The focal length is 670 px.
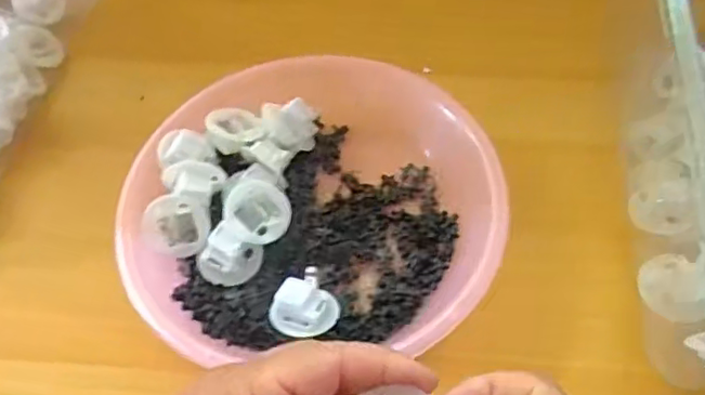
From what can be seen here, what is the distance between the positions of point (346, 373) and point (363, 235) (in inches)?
5.47

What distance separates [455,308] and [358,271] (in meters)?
0.06

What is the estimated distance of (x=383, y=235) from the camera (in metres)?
0.35

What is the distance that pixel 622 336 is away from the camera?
31.7 centimetres

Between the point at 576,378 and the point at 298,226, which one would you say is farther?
the point at 298,226

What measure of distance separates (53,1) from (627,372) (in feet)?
1.41

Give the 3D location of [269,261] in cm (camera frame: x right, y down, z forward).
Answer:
(-4.3, 3.3, 34.2)

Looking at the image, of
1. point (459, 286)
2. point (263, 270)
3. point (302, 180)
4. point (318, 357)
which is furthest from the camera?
point (302, 180)

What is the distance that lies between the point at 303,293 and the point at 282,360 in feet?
0.33

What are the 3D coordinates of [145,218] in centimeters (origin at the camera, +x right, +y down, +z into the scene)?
(-10.3, 1.0, 33.2)

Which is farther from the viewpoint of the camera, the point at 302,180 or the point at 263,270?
the point at 302,180

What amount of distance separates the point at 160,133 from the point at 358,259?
0.13 meters

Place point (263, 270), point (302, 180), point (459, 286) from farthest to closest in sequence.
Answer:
1. point (302, 180)
2. point (263, 270)
3. point (459, 286)

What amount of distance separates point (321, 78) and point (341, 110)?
0.89 inches

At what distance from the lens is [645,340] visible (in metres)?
0.31

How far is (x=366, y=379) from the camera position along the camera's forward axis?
0.730 ft

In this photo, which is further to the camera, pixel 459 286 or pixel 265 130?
pixel 265 130

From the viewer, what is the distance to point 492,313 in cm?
35.0

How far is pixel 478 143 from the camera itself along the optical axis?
1.136 feet

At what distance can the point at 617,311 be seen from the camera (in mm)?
324

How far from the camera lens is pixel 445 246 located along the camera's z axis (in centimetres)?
34.3

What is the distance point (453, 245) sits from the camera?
0.34 meters

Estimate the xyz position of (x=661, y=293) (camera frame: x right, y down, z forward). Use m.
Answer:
(0.146, 0.046, 0.316)
